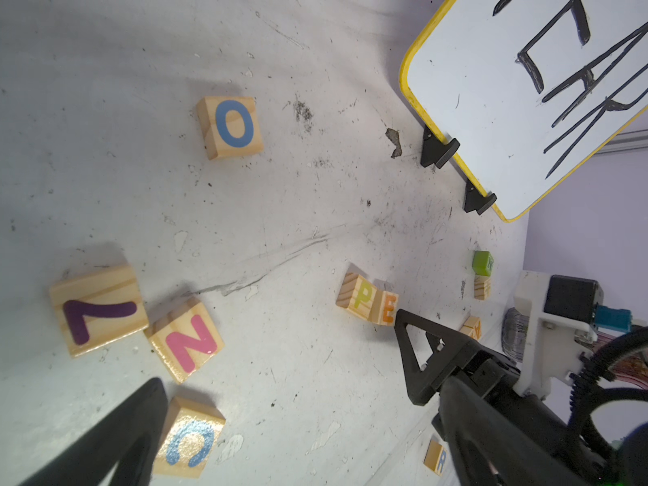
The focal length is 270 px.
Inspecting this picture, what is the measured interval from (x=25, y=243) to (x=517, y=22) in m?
0.38

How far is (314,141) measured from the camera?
8.29 inches

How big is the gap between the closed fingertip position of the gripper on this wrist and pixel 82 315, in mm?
98

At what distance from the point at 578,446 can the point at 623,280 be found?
2.124 feet

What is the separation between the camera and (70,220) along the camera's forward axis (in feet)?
0.38

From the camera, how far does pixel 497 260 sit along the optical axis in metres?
0.54

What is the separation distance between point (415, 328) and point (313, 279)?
17.4 cm

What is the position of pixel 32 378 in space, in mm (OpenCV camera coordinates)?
(-124, 54, 108)

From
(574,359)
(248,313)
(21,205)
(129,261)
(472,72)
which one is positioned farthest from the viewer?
(472,72)

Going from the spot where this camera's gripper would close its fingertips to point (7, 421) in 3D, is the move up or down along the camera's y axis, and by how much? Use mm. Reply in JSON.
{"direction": "down", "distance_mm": 19}

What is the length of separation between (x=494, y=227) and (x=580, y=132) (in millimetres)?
178

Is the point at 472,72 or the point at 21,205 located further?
the point at 472,72

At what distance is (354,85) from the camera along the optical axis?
0.785ft

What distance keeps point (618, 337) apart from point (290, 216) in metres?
0.23

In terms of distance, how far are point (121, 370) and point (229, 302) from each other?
61 mm

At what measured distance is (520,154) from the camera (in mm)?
369

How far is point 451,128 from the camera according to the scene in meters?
0.30

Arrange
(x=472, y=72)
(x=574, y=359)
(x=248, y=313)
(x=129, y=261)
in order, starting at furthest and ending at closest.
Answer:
(x=472, y=72)
(x=574, y=359)
(x=248, y=313)
(x=129, y=261)

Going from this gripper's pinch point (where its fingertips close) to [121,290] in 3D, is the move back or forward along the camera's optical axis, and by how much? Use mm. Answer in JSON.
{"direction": "forward", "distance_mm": 22}

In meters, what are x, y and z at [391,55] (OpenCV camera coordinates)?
(0.066, -0.175, 0.274)

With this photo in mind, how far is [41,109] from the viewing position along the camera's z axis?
0.348ft

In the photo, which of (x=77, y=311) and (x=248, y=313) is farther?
(x=248, y=313)

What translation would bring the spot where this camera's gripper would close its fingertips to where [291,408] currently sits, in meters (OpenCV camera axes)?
(-0.019, 0.068, 0.111)

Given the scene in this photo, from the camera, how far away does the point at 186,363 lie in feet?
0.46

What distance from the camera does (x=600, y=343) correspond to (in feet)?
0.67

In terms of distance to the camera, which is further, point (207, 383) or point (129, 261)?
point (207, 383)

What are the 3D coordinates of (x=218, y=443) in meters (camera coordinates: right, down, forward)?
(-0.066, 0.118, 0.168)
